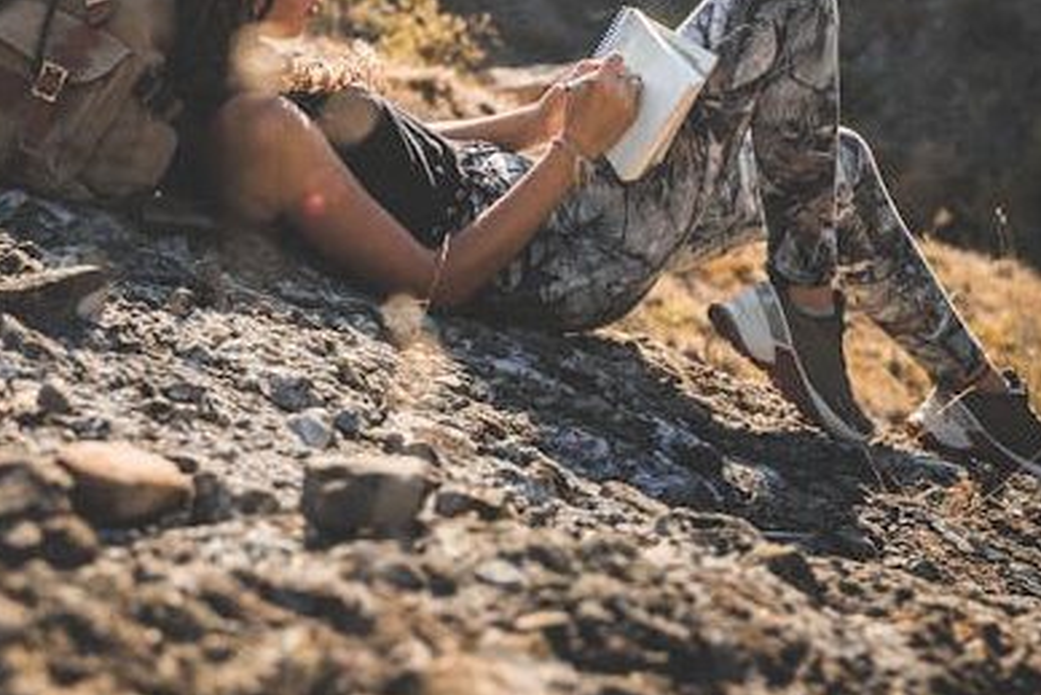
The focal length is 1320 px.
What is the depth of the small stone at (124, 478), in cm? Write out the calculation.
Endpoints: (70, 483), (192, 483)
Actual size ≈ 20.5 cm
Size in the image = 192 - 70 = 122 px
Depth = focal length * actual size / size in the image = 1320 * 20.5 / 122 = 221.8 cm
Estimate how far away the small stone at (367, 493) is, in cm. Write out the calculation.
Endpoints: (299, 495), (433, 493)
Actual size ≈ 23.7 cm
Size in the image = sqrt((433 - 299)^2 + (495 - 493)^2) = 134 px
Depth = focal length * actual size / size in the image = 1320 * 23.7 / 134 = 233.5 cm
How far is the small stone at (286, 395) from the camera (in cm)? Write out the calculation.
Endpoints: (265, 392), (313, 392)
Actual size ≈ 11.5 cm
Size in the image = 313 - 265 = 48 px
Depth = focal length * actual size / size in the image = 1320 * 11.5 / 48 = 316.2 cm
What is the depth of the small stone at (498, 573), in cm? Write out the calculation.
Endpoints: (479, 564), (524, 584)
Actual size ≈ 8.2 cm
Size in the image = sqrt((524 - 479)^2 + (584 - 564)^2) = 49 px
Depth = focal length * actual size / size in the image = 1320 * 8.2 / 49 = 220.9 cm
